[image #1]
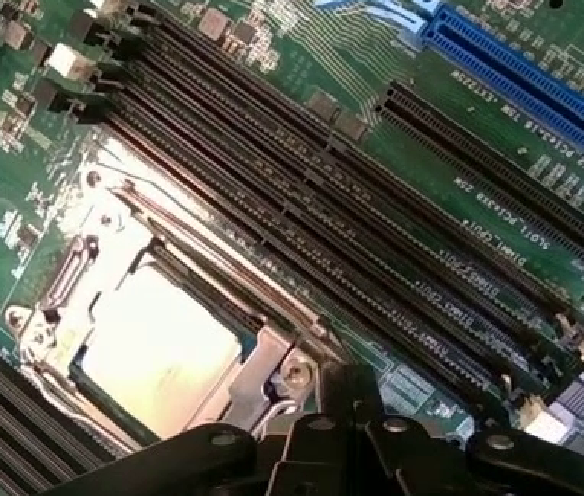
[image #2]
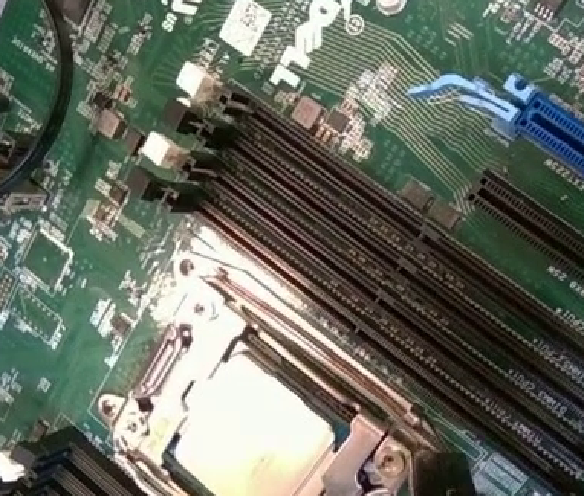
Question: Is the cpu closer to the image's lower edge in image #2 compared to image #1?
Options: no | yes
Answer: yes

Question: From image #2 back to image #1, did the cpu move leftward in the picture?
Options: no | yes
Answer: yes

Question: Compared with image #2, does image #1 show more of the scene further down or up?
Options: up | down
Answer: down

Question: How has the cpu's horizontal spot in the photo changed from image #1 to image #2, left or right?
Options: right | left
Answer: right

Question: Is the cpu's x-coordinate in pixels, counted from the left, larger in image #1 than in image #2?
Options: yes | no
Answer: no

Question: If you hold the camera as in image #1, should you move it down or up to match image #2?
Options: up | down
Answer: up

